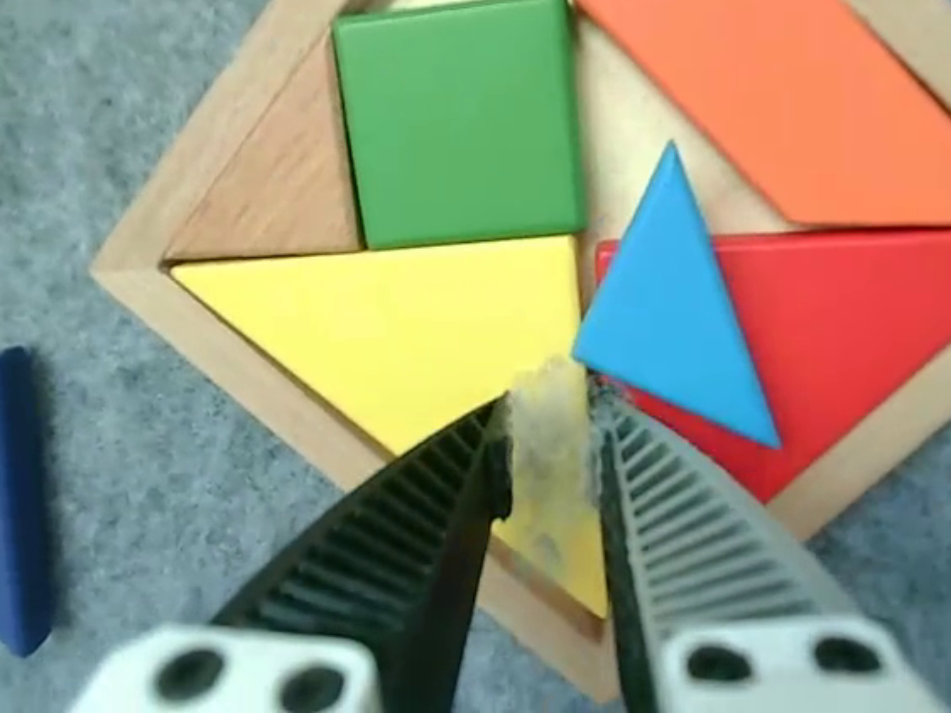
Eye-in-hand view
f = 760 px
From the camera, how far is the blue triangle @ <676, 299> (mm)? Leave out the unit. 111
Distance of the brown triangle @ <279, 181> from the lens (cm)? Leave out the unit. 12.3
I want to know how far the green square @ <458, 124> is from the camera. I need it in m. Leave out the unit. 0.116
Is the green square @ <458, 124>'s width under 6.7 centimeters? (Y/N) Y
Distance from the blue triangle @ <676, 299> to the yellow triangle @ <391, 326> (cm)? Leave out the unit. 4.7
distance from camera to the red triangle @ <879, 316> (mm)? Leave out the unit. 116
